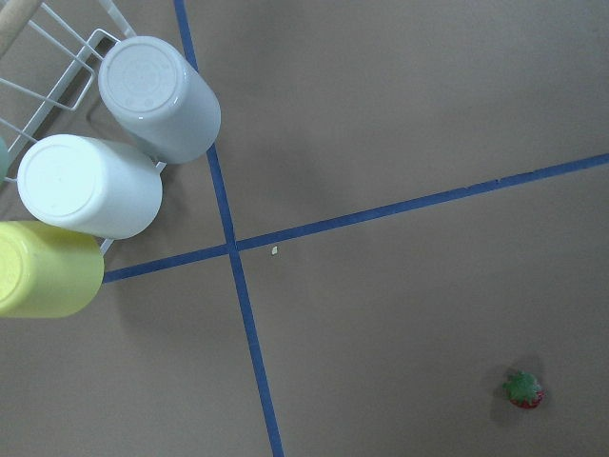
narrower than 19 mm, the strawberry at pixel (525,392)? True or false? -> false
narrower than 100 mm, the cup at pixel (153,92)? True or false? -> true
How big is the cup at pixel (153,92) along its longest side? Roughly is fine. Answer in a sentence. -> From one end to the other, the cup at pixel (153,92) is roughly 98 mm.
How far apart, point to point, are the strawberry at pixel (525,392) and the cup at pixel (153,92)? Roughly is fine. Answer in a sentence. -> The vector from the strawberry at pixel (525,392) to the cup at pixel (153,92) has a length of 385 mm.
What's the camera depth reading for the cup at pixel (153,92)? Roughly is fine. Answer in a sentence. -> The range from the camera to the cup at pixel (153,92) is 277 mm.
